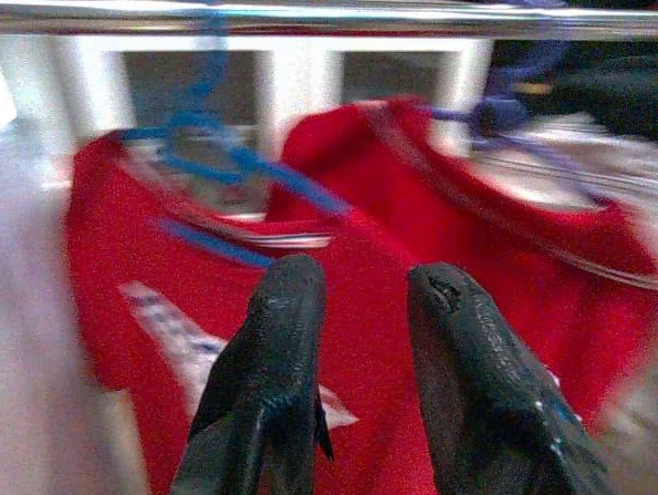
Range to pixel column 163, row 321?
37.9cm

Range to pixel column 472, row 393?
6.3cm

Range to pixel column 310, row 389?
6.5cm

